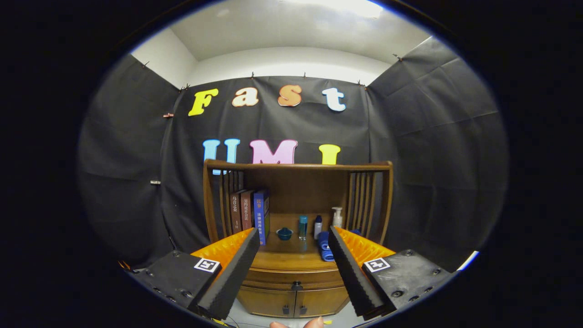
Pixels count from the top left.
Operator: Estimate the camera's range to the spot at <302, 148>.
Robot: 1043 millimeters
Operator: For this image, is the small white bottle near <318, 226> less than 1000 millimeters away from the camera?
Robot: Yes
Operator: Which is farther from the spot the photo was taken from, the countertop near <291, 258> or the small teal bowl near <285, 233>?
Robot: The small teal bowl
